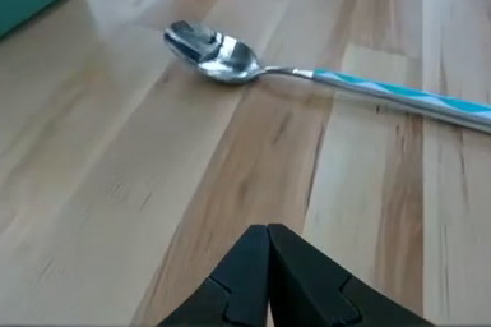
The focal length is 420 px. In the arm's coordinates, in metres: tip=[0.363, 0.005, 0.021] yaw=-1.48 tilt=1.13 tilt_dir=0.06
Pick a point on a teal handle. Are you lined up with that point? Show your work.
Teal handle: at (333, 78)
Going straight down, the gripper lands at: (257, 304)
Offset right in the picture: about 0.041 m
Offset up in the picture: about 0.115 m
Picture right, in the arm's axes = (cos(yaw), sin(yaw)) = (cos(-1.48), sin(-1.48)) = (0.091, -0.996)
Picture up, in the arm's axes = (-sin(yaw), cos(yaw)) = (0.996, 0.091)
Move = offset right * picture right + offset up * picture up = 0.041 * (0.091, -0.996) + 0.115 * (0.996, 0.091) = (0.118, -0.030) m
New position = tip + move = (0.363, 0.005) + (0.118, -0.030) = (0.481, -0.025) m
Distance to move = sqrt(0.118^2 + (-0.030)^2) = 0.122 m
Lined up (within 0.02 m)? 0.122 >= 0.02, so no
